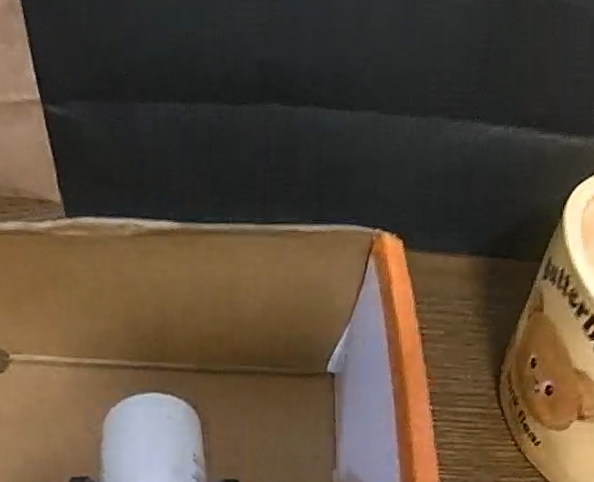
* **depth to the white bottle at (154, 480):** 0.136 meters
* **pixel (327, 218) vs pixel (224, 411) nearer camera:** Pixel (224, 411)
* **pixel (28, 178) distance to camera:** 0.312 meters
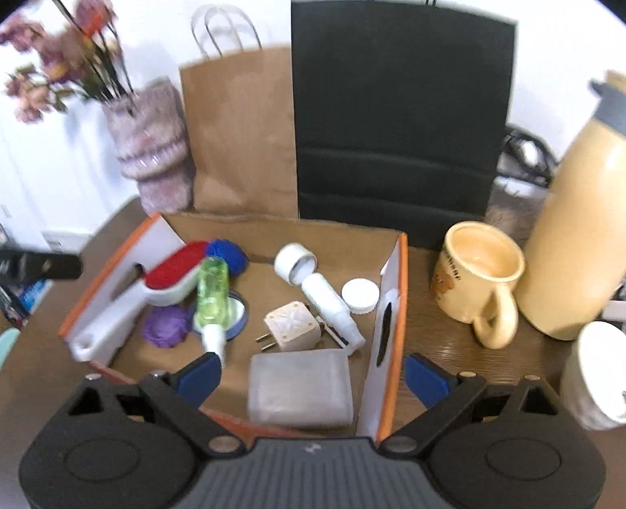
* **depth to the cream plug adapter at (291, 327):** 0.279 meters
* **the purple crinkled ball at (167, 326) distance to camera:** 0.297 meters
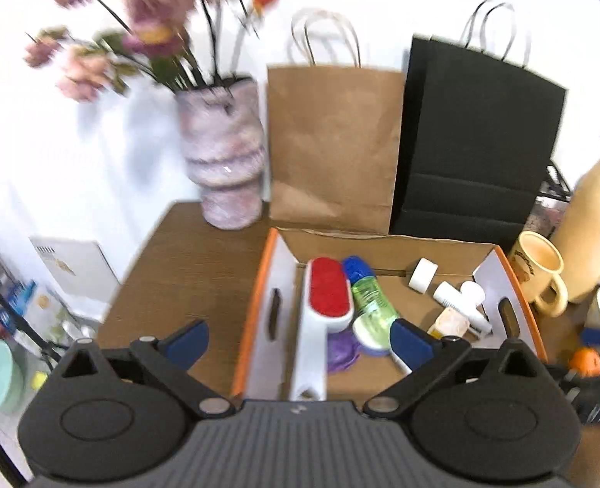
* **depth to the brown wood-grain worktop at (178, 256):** 0.444 meters
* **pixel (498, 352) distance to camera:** 0.075 meters
